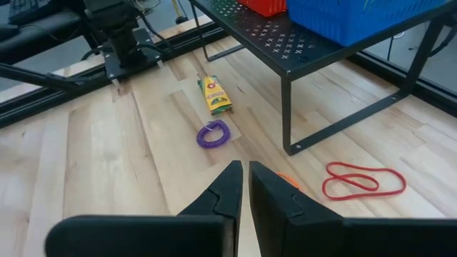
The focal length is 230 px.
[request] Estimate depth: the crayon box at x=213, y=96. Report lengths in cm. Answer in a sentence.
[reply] The range from the camera to the crayon box at x=213, y=96 is 40.3 centimetres.
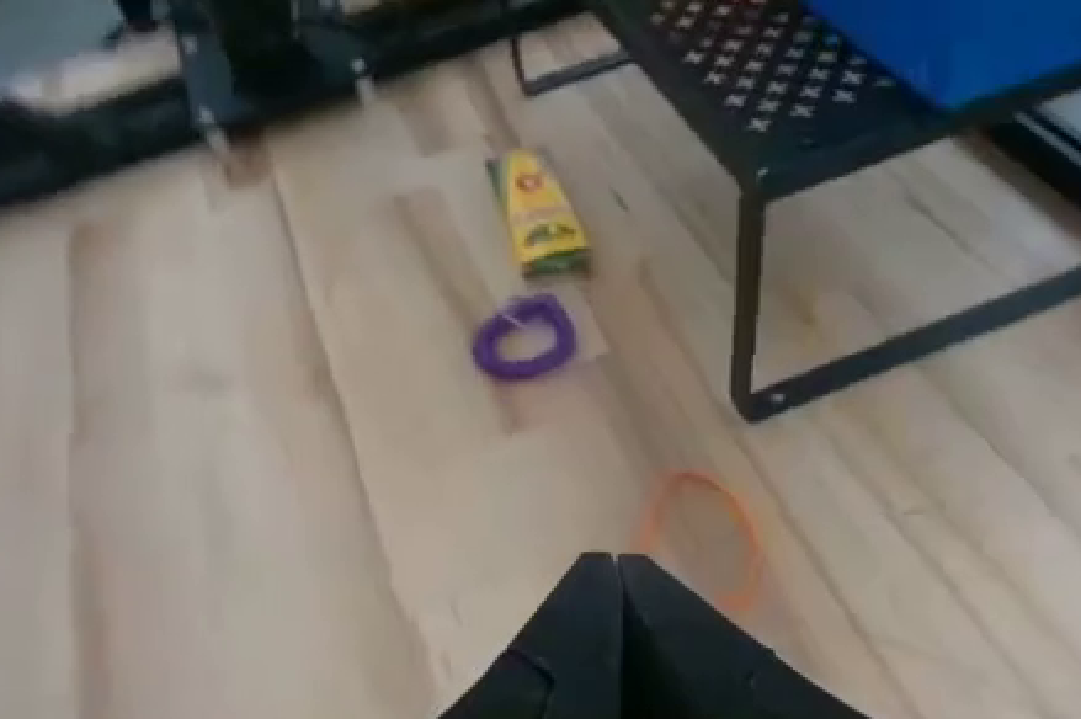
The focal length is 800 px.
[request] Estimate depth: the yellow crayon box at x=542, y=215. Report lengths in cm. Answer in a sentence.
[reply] The range from the camera to the yellow crayon box at x=542, y=215 is 43.7 centimetres.
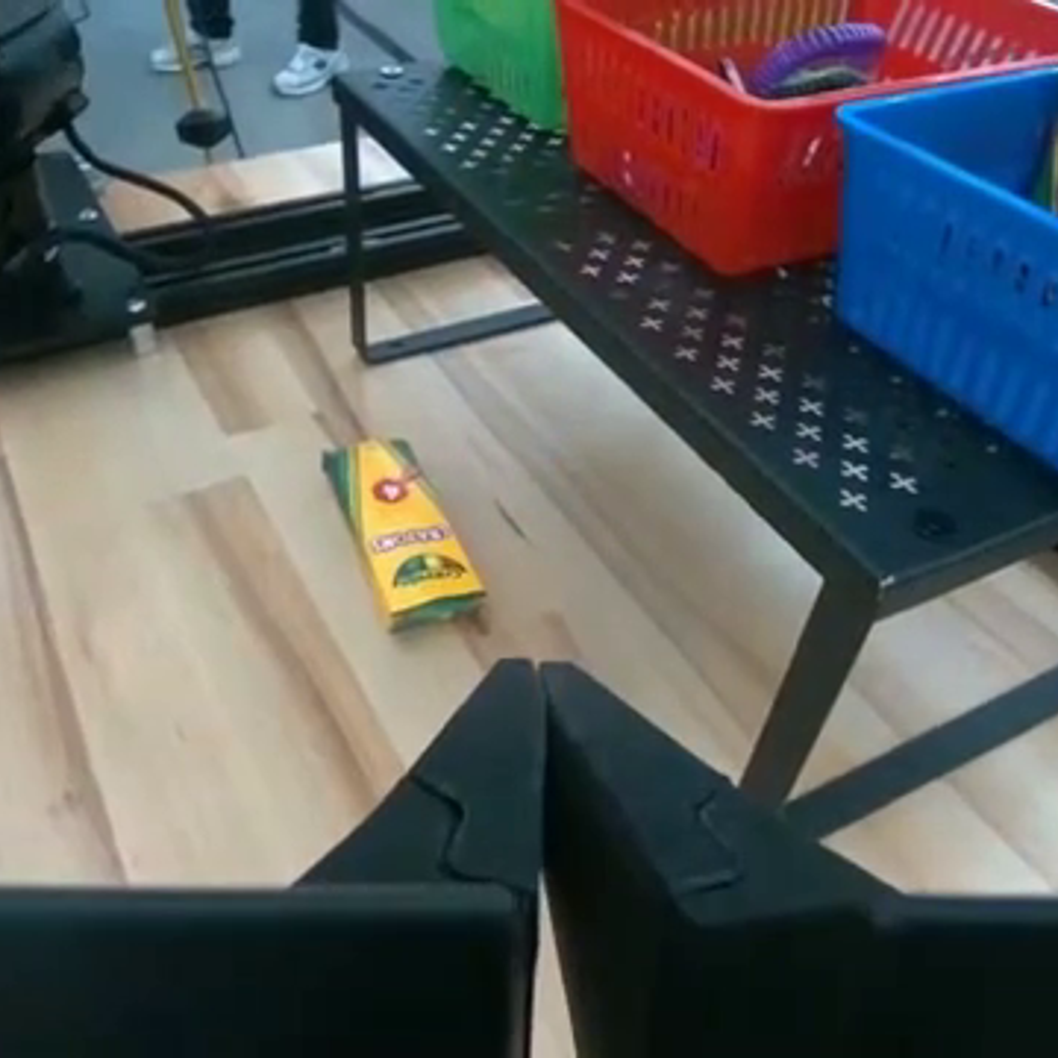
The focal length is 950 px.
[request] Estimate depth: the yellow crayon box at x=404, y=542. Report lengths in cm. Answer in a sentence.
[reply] The range from the camera to the yellow crayon box at x=404, y=542 is 37.2 centimetres.
